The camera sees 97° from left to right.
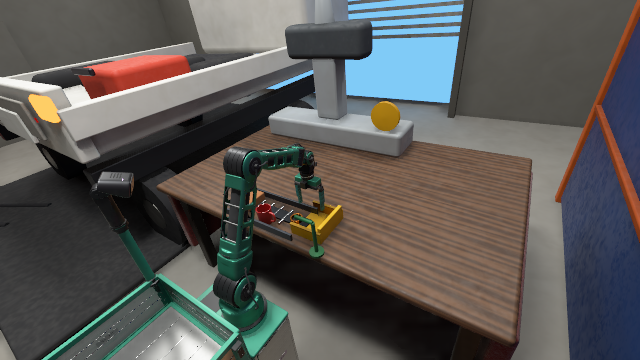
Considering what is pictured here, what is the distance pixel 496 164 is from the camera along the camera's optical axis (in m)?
1.789

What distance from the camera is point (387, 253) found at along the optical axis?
126.4 centimetres

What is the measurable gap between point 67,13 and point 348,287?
26.509 ft

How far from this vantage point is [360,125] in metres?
2.081

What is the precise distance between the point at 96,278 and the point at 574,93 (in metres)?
5.798

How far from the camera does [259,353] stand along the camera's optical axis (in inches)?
41.20

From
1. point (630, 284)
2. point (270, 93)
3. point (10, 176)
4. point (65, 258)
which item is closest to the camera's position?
point (630, 284)

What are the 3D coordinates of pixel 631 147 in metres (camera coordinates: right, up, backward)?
(1.621, 0.169, -1.477)

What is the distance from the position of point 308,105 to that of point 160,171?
2.038 metres

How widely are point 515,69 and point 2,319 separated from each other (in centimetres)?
605.3

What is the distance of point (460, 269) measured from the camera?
1155mm

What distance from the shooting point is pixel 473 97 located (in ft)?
14.677

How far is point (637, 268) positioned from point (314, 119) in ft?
6.355

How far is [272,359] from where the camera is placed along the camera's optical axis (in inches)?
44.54

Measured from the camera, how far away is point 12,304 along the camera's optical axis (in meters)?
2.228

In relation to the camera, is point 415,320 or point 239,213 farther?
point 415,320

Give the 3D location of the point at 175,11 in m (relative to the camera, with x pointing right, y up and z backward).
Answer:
(-3.680, 4.291, -7.232)

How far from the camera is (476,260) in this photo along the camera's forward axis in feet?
3.886

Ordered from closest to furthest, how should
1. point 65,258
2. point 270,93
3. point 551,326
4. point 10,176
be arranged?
point 551,326 < point 65,258 < point 270,93 < point 10,176

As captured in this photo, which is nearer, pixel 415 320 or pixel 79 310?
pixel 415 320

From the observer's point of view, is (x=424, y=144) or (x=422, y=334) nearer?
(x=422, y=334)

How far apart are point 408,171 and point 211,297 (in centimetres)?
132.1

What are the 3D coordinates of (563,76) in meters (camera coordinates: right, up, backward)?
(3.230, 1.373, -3.766)
